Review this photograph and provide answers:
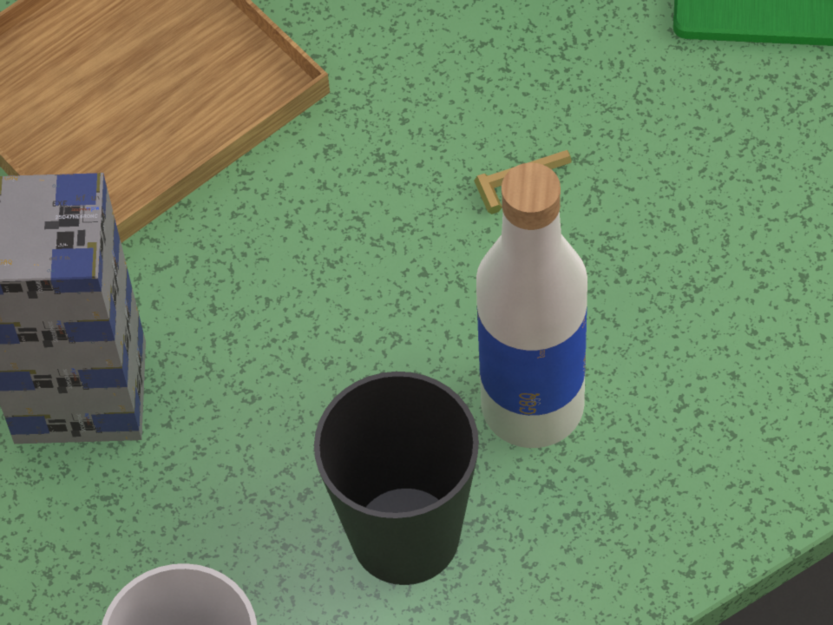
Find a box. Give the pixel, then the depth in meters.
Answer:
(67, 314), 1.488 meters

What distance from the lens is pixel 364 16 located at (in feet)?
5.777

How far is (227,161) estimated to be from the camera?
1704 mm

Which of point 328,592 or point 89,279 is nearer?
point 89,279

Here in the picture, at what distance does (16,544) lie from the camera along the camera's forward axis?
62.38 inches

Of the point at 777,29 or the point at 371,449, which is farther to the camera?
the point at 777,29

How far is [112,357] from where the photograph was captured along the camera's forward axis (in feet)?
5.016

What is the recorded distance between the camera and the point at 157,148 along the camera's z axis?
1713mm

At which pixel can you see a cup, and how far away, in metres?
(398,470), 1.573 metres

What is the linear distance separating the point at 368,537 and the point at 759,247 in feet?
1.069

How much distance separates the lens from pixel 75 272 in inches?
57.38

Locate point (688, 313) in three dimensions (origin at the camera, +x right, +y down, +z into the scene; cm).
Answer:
(16.1, 0.1, 164.3)

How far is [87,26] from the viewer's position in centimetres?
176.2

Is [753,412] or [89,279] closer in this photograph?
[89,279]

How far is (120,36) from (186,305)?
7.96 inches

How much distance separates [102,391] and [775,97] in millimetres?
462

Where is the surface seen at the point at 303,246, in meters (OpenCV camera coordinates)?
(-0.068, -0.039, 1.677)

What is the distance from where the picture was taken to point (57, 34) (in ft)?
5.773

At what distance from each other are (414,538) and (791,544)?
225 millimetres
